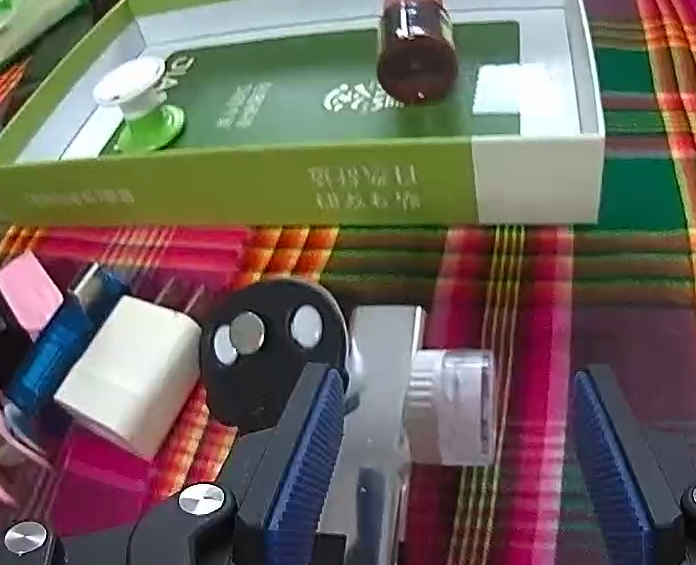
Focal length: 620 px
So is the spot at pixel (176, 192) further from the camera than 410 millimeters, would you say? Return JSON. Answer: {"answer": false}
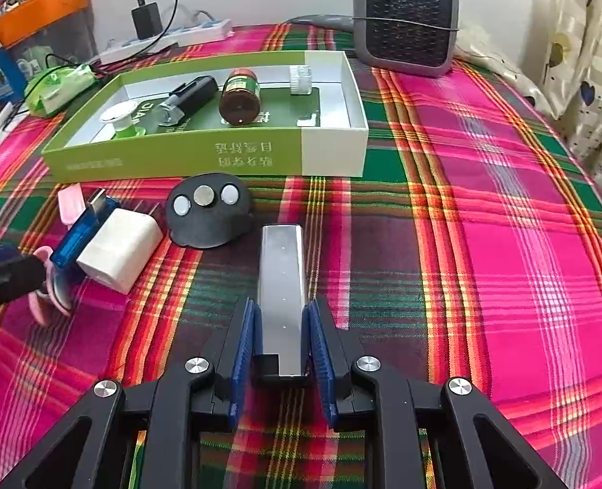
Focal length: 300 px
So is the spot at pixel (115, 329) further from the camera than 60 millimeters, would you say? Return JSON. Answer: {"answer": true}
